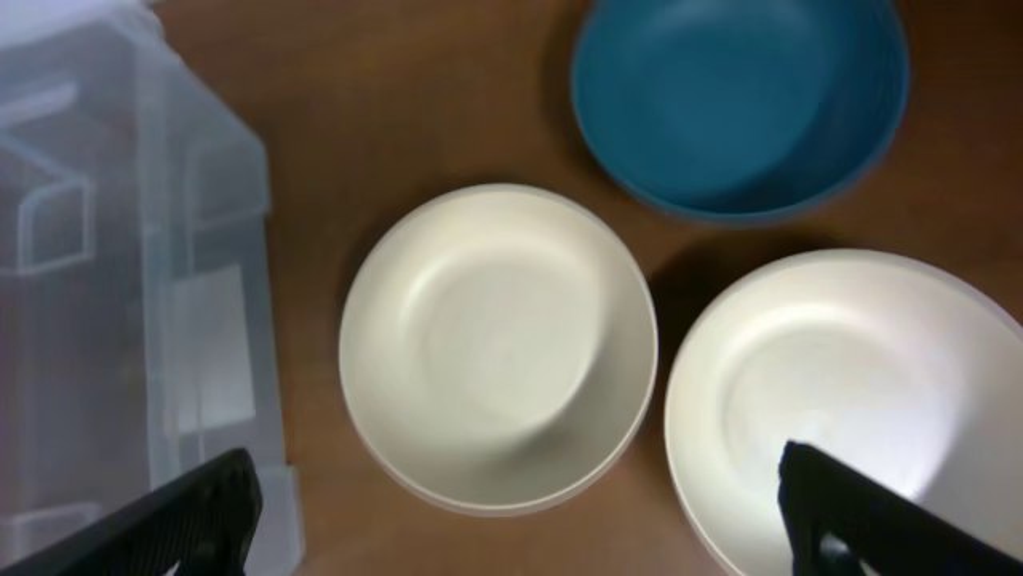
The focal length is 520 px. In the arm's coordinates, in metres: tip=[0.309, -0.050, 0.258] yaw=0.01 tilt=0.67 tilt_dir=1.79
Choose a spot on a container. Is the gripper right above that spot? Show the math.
Container: pixel (147, 306)
Spot straight below the gripper: (571, 425)
Gap right in the picture: about -0.219 m
Gap up in the picture: about 0.062 m
Picture right, in the arm's axes = (cos(yaw), sin(yaw)) = (cos(0.01), sin(0.01)) = (1.000, 0.010)
Picture up, in the arm's axes = (-sin(yaw), cos(yaw)) = (-0.010, 1.000)
Move = gap right * picture right + gap up * picture up = -0.219 * (1.000, 0.010) + 0.062 * (-0.010, 1.000) = (-0.220, 0.060) m
Goal = tip + move = (0.309, -0.050) + (-0.220, 0.060) = (0.089, 0.010) m
Length of the move = sqrt((-0.220)^2 + 0.060^2) = 0.228 m
Lined up (within 0.02 m)? 0.228 >= 0.02, so no
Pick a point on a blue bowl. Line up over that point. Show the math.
Blue bowl: pixel (740, 95)
Spot straight below the gripper: (571, 425)
Gap right in the picture: about 0.127 m
Gap up in the picture: about 0.234 m
Picture right, in the arm's axes = (cos(yaw), sin(yaw)) = (cos(0.01), sin(0.01)) = (1.000, 0.010)
Picture up, in the arm's axes = (-sin(yaw), cos(yaw)) = (-0.010, 1.000)
Move = gap right * picture right + gap up * picture up = 0.127 * (1.000, 0.010) + 0.234 * (-0.010, 1.000) = (0.125, 0.235) m
Goal = tip + move = (0.309, -0.050) + (0.125, 0.235) = (0.434, 0.185) m
Length of the move = sqrt(0.125^2 + 0.235^2) = 0.266 m
Lined up before moving (within 0.02 m)? 0.266 >= 0.02, so no
